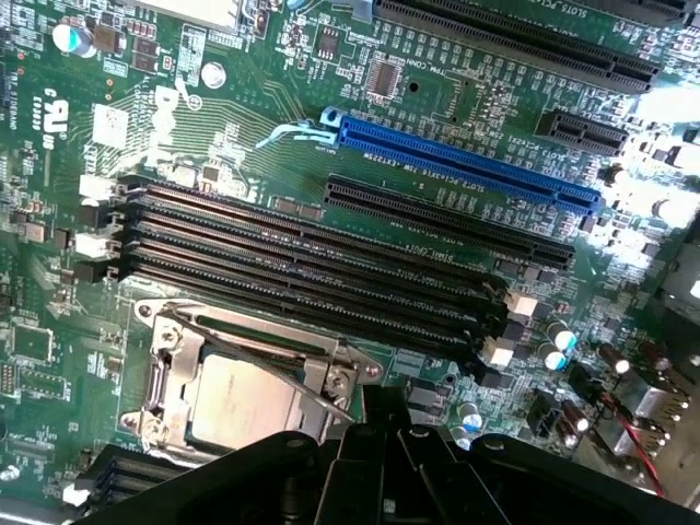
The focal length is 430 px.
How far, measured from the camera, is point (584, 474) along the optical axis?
8.7 cm

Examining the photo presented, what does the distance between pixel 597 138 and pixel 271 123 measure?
0.352 feet

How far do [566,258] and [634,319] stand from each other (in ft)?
0.152

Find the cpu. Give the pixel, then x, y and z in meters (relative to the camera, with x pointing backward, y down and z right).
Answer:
(238, 401), at (-0.174, 0.055, -0.045)

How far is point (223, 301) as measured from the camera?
169 millimetres

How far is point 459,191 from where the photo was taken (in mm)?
153

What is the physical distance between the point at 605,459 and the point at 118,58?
0.232 meters

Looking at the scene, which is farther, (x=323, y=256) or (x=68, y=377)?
(x=68, y=377)

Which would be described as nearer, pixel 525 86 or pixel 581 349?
pixel 525 86

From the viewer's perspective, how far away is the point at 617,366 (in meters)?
0.160

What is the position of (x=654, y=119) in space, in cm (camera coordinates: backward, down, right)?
(-14.3, -5.0, 10.3)

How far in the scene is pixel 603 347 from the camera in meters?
0.169

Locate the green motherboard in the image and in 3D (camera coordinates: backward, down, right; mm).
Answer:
(220,121), at (-147, -50, -44)

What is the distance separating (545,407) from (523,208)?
0.081m

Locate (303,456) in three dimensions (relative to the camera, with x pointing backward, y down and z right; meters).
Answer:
(-0.094, 0.041, -0.010)

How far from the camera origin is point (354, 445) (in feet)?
0.322

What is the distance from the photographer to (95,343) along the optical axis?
17.7 centimetres

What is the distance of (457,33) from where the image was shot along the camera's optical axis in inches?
5.06
